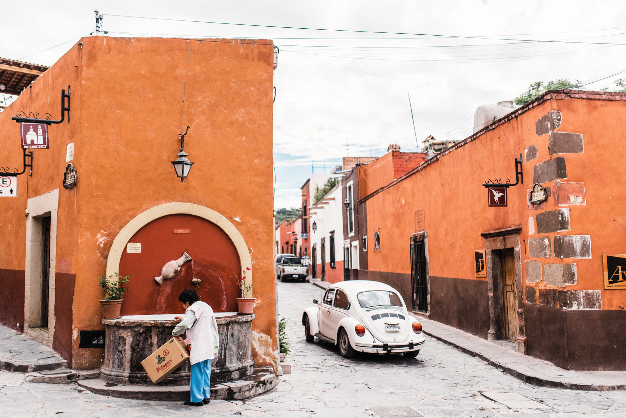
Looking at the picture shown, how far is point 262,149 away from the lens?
816 centimetres

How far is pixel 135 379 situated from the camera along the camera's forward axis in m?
6.61

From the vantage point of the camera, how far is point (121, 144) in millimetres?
7715

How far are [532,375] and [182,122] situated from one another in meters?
6.83

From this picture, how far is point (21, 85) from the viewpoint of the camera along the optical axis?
482 inches

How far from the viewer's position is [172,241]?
25.4 feet

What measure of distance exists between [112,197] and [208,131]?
5.96 feet

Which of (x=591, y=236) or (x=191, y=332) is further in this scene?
(x=591, y=236)

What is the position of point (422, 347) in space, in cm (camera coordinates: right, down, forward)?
(230, 291, 1030)

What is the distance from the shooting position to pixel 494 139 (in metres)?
10.5

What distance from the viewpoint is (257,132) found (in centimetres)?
817

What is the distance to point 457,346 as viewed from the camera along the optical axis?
1031 cm

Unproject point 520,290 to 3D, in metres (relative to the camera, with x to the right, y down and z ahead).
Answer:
(3.98, 1.56, 9.39)

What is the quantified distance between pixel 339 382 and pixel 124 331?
329cm

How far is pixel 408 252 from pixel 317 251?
18.2 metres

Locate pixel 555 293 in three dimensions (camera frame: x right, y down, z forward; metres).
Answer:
(4.11, 1.43, 8.30)

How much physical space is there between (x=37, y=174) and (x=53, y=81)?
5.94 feet

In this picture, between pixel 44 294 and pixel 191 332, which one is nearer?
pixel 191 332

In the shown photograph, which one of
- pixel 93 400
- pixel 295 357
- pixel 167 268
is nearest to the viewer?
pixel 93 400

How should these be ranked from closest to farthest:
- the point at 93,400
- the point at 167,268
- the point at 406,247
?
the point at 93,400 → the point at 167,268 → the point at 406,247

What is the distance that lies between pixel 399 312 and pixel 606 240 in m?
3.78

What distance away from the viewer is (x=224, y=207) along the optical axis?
7969mm

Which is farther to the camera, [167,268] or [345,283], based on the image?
[345,283]
